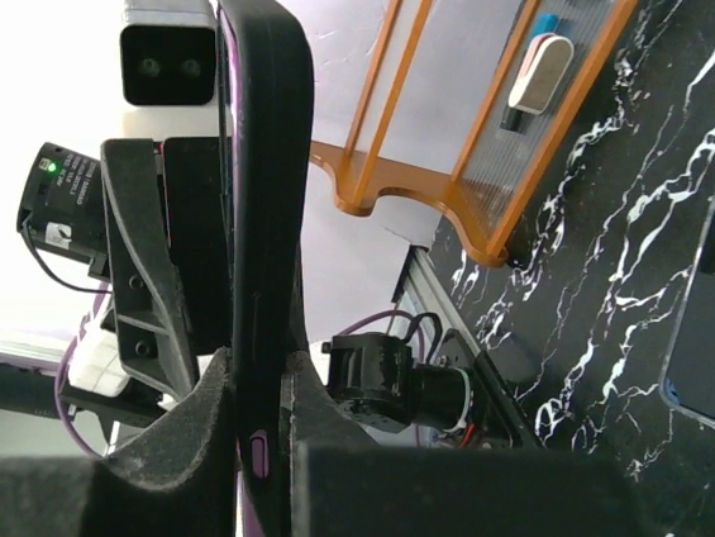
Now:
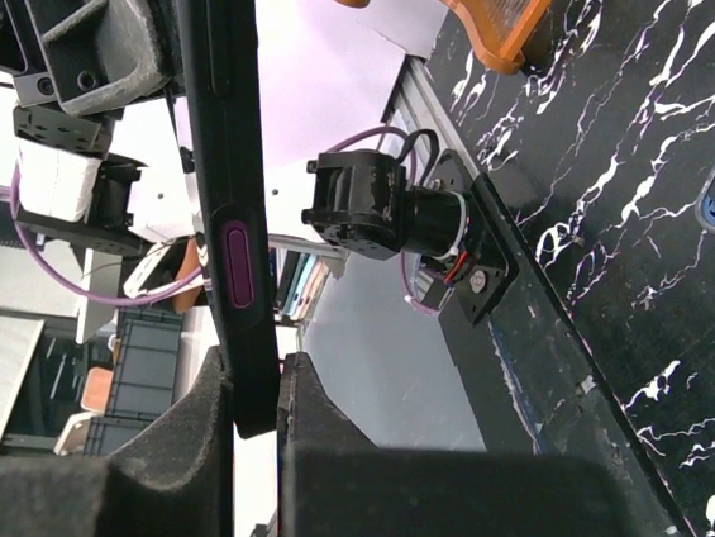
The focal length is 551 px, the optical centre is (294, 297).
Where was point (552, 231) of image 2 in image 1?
[547, 406]
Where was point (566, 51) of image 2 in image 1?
[540, 250]
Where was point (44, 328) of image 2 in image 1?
hidden
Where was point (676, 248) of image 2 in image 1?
[652, 424]
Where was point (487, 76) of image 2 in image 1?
[480, 267]
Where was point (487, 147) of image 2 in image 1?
[485, 328]
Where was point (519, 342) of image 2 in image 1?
hidden
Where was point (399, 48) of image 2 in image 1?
[404, 240]
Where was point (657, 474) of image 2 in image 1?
out of view
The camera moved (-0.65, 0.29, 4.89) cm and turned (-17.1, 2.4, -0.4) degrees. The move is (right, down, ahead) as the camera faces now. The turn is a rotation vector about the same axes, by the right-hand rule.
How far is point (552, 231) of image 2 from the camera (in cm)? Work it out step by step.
In image 1: (547, 406)
Lens distortion: small
Without the rotation = (547, 406) rotated by (17.1, -2.4, 0.4) degrees = (516, 241)
Shift in x = 516 - 552 = -36 px
Pixels from centre = 516 - 294 = 222 px
Depth = (focal length * move right - pixels from centre * move ahead) / shift = (551 * (-0.65) - 222 * 4.89) / (-36) = (-358.15 - 1085.58) / (-36) = -1443.73 / (-36) = 40.1 cm
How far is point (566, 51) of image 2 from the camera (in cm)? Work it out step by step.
In image 1: (540, 250)
Lens distortion: small
Without the rotation = (540, 250) rotated by (17.1, -2.4, 0.4) degrees = (530, 79)
Shift in x = 530 - 566 = -36 px
Pixels from centre = 530 - 294 = 236 px
Depth = (focal length * move right - pixels from centre * move ahead) / shift = (551 * (-0.65) - 236 * 4.89) / (-36) = (-358.15 - 1154.04) / (-36) = -1512.19 / (-36) = 42.0 cm
